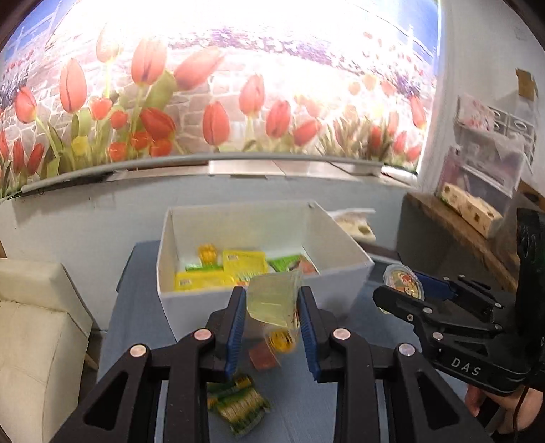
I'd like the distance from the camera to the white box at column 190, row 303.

21.4 cm

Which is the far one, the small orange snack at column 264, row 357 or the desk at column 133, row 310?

the desk

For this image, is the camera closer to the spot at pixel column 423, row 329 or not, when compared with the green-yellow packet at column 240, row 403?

yes

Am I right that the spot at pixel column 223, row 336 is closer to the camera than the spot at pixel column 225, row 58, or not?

yes

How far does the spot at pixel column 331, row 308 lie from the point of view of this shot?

31.7 cm

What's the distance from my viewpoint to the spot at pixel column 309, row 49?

39.8 cm

